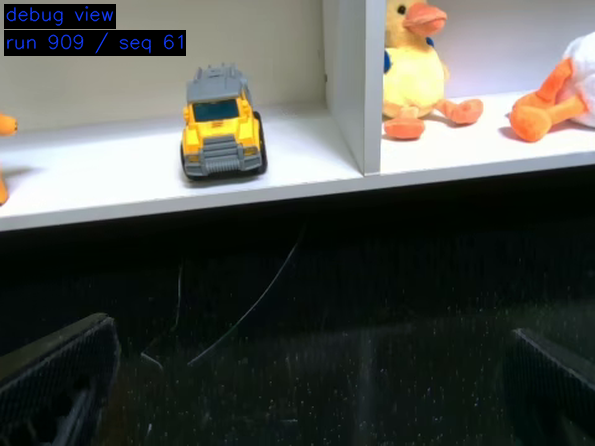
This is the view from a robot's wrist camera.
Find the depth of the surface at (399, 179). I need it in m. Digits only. 0.301
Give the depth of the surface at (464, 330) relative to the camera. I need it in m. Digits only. 0.287
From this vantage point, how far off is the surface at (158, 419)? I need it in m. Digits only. 0.246
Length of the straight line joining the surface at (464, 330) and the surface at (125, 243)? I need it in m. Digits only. 0.328
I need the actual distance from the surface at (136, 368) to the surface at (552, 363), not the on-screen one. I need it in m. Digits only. 0.269
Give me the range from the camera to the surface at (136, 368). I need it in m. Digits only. 0.280
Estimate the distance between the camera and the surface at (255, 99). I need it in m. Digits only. 0.452
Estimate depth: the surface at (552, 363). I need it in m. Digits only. 0.081
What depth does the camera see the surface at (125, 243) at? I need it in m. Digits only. 0.414
